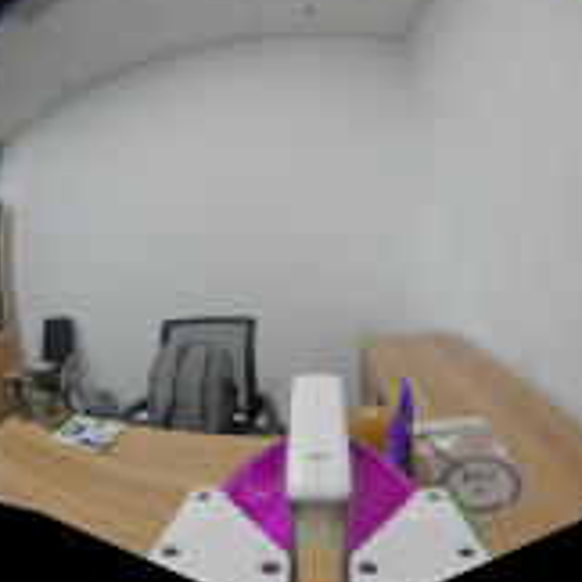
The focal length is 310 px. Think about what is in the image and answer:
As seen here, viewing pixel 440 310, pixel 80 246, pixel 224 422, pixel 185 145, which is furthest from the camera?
pixel 80 246

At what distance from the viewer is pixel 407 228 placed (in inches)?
63.22

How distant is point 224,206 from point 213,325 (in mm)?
722

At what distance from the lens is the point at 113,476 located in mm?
464

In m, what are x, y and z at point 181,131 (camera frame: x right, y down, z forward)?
(-0.657, -0.945, 1.592)

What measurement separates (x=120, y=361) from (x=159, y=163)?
1.24 meters

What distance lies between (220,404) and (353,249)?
40.74 inches

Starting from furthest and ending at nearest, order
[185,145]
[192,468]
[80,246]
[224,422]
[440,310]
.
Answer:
1. [80,246]
2. [185,145]
3. [440,310]
4. [224,422]
5. [192,468]

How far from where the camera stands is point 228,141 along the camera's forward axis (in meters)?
1.59

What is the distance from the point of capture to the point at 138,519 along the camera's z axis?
36.0 cm

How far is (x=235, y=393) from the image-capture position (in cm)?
113.9

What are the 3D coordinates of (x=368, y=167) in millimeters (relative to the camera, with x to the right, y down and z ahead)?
(402, -679, 1576)

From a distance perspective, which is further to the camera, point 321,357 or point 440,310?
point 321,357

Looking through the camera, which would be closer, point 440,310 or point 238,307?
point 440,310

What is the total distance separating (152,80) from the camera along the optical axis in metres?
1.55

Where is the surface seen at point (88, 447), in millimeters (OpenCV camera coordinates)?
(-487, 344, 545)

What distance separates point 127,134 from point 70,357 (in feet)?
4.89

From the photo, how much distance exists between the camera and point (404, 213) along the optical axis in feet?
5.24

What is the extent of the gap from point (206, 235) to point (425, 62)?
1.58m

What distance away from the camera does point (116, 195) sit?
1.66 metres

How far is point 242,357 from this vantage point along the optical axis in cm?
117.5

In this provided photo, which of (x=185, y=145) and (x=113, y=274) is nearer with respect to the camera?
(x=185, y=145)

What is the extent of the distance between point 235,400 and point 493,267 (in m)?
1.09
